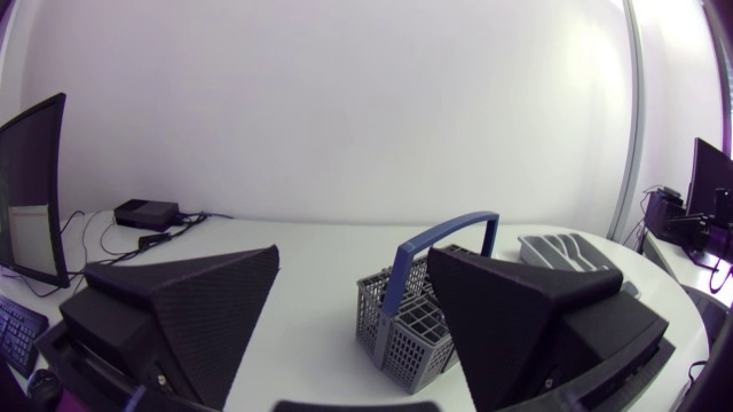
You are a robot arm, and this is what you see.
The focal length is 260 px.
Depth reading at the surface at <488, 287>? Use cm.
It's roughly 6.2 centimetres from the lens.
farther from camera: the basket at <408, 326> or the surface at <266, 188>?
The surface at <266, 188> is the farther one.
How far off is the surface at <544, 223> from whoever took this picture? Use cm.
Looks like 86.5 centimetres.
Tell me the distance from the viewpoint to the surface at <298, 40>. Use cm.
63.9 centimetres from the camera.
